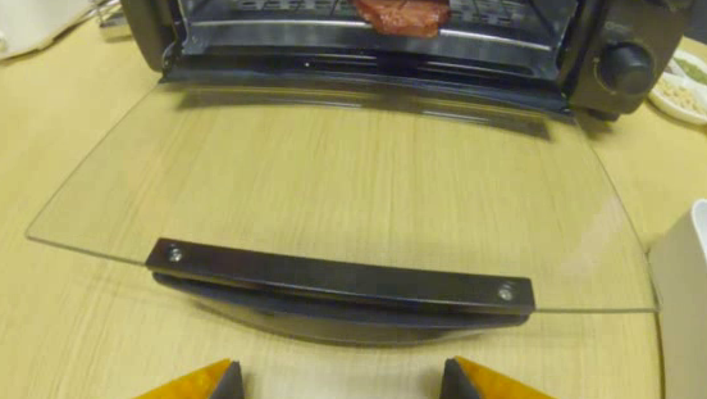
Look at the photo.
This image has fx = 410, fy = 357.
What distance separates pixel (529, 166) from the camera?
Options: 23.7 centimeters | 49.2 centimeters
23.7 centimeters
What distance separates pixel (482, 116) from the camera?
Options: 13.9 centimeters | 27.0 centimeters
27.0 centimeters
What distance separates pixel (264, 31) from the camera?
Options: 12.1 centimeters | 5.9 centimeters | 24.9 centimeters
24.9 centimeters
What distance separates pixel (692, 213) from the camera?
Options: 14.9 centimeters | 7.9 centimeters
14.9 centimeters
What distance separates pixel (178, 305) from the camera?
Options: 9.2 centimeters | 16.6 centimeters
16.6 centimeters
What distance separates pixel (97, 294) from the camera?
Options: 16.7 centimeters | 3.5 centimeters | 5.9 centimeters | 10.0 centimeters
16.7 centimeters
